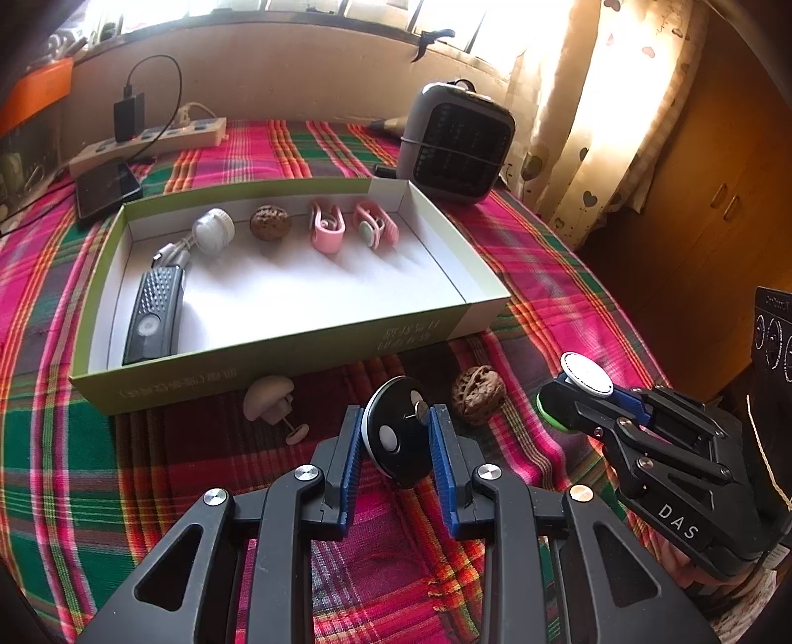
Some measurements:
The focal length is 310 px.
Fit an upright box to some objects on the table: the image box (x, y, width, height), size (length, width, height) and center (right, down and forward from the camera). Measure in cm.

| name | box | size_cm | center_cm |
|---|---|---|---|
| white mushroom-shaped knob | [243, 376, 66, 69] | [2.9, 2.1, 2.2] | [-5.0, 3.8, 12.1] |

